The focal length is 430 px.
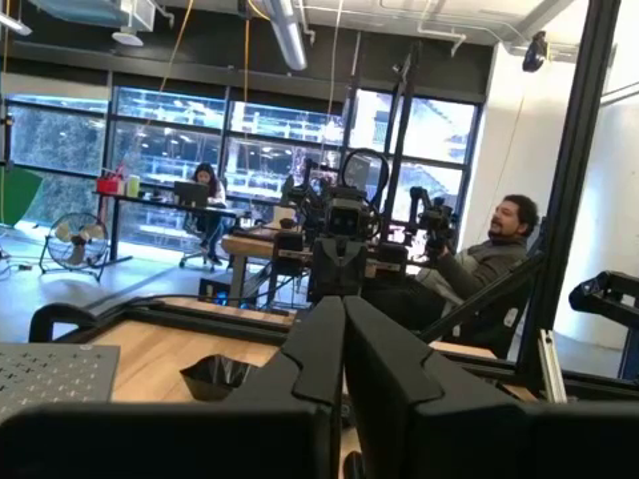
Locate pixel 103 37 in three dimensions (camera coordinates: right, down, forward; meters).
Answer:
(-2.164, -2.016, 4.226)

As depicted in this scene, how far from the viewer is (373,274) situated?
620 millimetres

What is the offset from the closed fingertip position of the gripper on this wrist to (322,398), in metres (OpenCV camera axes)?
(-0.006, 0.002, -0.050)

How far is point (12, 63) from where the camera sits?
4247mm

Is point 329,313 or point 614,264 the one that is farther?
point 614,264

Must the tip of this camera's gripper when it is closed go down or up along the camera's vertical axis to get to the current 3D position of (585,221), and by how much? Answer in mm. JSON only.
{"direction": "up", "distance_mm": 171}

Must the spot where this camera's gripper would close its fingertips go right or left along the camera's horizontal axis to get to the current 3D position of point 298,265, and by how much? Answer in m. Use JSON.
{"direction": "left", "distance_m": 0.036}

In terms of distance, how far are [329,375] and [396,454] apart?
0.02 metres

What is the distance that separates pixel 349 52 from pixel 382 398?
4560mm

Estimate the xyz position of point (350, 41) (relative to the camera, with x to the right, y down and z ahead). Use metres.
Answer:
(0.301, -1.926, 4.221)

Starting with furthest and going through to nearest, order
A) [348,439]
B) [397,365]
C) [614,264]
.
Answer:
[614,264]
[348,439]
[397,365]

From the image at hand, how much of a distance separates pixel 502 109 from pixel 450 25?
88.9 centimetres

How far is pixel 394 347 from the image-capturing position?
7.6 cm

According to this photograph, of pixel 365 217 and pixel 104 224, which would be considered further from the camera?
pixel 104 224

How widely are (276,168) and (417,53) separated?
1732mm

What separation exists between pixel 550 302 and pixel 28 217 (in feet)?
16.38

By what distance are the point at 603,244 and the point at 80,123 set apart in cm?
495.7

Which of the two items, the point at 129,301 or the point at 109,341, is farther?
the point at 129,301

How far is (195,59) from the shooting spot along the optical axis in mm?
4248

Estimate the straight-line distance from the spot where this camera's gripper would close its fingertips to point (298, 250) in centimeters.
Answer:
51.3

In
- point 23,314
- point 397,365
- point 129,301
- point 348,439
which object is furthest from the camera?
point 23,314

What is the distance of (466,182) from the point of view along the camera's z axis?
4.25 meters

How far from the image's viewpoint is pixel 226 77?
4259 mm

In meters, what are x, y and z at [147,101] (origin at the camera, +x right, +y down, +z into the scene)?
(-1.750, -1.396, 4.313)

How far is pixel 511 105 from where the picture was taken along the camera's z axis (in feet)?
13.15

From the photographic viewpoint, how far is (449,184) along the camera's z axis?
426.6 cm

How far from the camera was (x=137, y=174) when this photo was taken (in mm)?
4381
